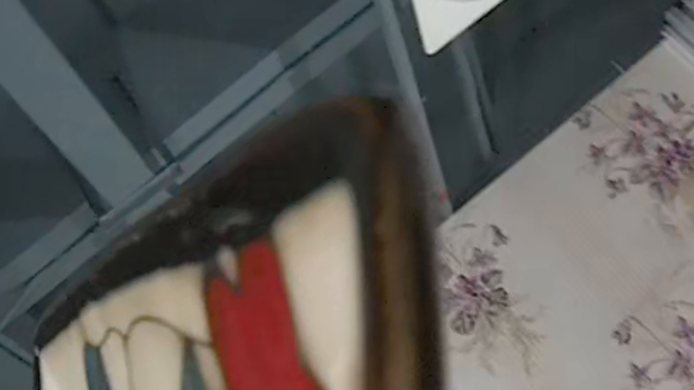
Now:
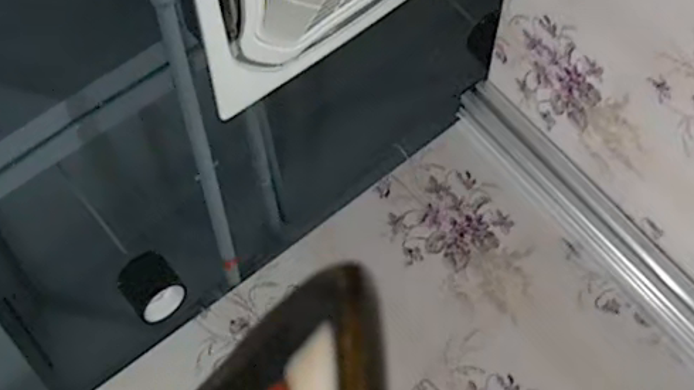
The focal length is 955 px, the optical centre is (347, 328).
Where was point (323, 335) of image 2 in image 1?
moved
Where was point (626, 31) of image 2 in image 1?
out of view
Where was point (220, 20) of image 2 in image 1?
out of view
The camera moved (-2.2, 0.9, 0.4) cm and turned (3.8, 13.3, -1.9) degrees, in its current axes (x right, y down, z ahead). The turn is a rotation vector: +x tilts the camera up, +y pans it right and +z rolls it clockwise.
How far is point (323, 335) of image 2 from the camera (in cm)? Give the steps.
Same point in image 1: it moved, so can't triangulate
Depth by eye ≈ 10.3 cm
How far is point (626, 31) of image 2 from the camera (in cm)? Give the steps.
Same point in image 1: out of view, so can't triangulate
Depth by eye ≈ 79.0 cm
